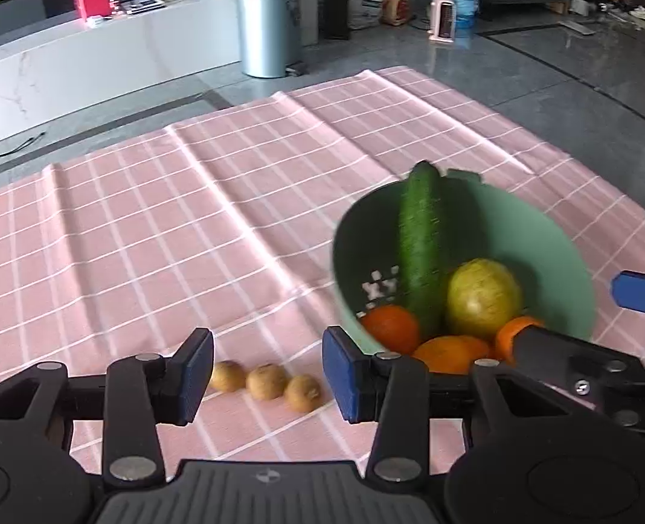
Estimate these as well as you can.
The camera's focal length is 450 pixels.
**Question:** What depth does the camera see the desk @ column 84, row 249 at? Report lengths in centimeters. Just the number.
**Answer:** 40.1

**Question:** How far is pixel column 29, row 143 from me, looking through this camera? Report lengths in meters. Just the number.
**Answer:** 1.306

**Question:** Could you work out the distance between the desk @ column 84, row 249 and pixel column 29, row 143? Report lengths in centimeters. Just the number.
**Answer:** 126.6

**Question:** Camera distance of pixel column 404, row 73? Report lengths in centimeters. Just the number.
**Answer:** 71.2

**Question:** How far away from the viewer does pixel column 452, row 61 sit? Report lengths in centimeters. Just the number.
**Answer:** 184.1

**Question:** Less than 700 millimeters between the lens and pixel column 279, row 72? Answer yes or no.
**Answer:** No.

